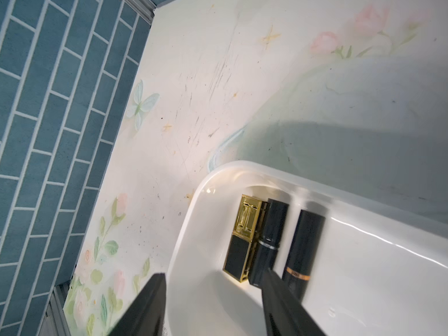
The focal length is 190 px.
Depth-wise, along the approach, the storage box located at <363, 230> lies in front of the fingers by 0.056 m.
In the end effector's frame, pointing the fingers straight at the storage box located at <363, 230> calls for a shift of 0.121 m to the right and 0.020 m down.
